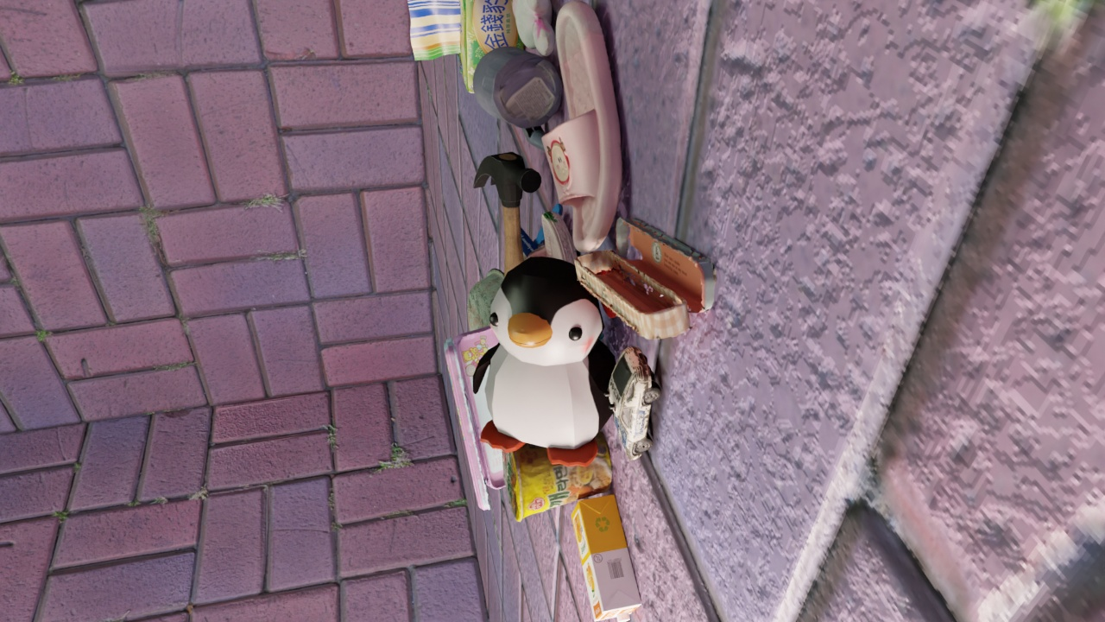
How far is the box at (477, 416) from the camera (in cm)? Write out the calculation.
Edge pixels: (471, 331), (482, 510)
Actual size ≈ 23.0 cm
Size in pixels = √((482 − 471)² + (510 − 331)²) = 179 px
Focal length ≈ 790 px
Depth = focal length × actual size ÷ size in pixels = 790 × 23.0 ÷ 179 = 101.5 cm
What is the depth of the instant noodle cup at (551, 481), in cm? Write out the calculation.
Edge pixels: (507, 490), (610, 454)
Actual size ≈ 12.0 cm
Size in pixels = √((610 − 507)² + (490 − 454)²) = 109 px
Depth = focal length × actual size ÷ size in pixels = 790 × 12.0 ÷ 109 = 87.0 cm
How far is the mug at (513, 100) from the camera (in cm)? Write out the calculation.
Edge pixels: (475, 69), (560, 108)
Actual size ≈ 10.6 cm
Size in pixels = √((560 − 475)² + (108 − 69)²) = 94 px
Depth = focal length × actual size ÷ size in pixels = 790 × 10.6 ÷ 94 = 89.1 cm
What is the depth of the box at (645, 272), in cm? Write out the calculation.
Edge pixels: (618, 218), (706, 311)
Actual size ≈ 9.8 cm
Size in pixels = √((706 − 618)² + (311 − 218)²) = 128 px
Depth = focal length × actual size ÷ size in pixels = 790 × 9.8 ÷ 128 = 60.5 cm
